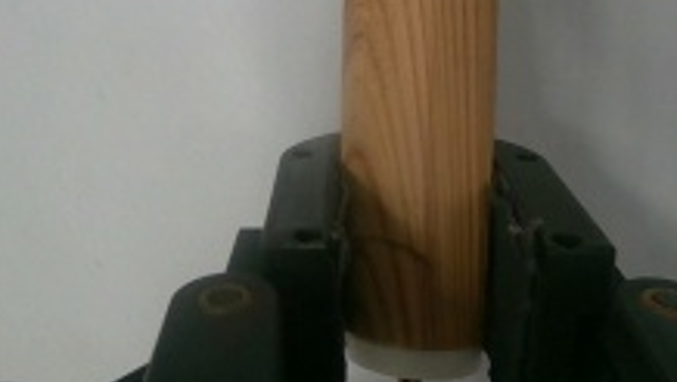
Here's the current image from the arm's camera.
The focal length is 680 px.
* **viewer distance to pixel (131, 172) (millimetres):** 136
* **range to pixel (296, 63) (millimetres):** 130
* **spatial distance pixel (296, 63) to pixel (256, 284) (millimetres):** 64
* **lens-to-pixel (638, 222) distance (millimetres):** 120
